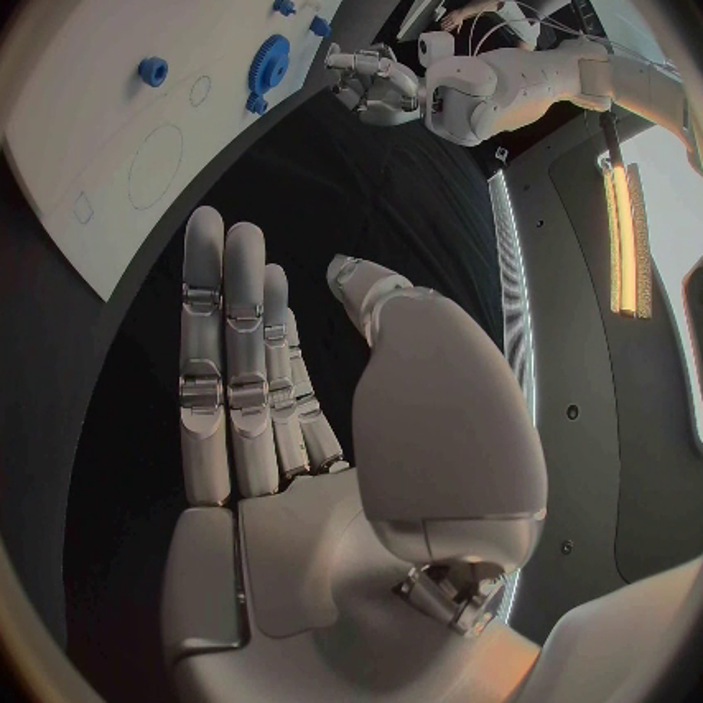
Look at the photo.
> Pixel [247, 139] further away than pixel [496, 185]? Yes or no?
No
> Pixel [524, 310] further away than pixel [465, 168]? Yes or no?
No
> Pixel [491, 321] further away than pixel [346, 122]? Yes or no?
Yes
> Estimate the distance between the camera and pixel [470, 236]. (Unit: cm) Just the number.
156
> How far would I have to move to get from pixel [465, 168] to pixel [524, 310] in a straight line in cm? Just the number.
137
> Pixel [491, 321] and pixel [496, 185]: distance in cm? Just the number.
180
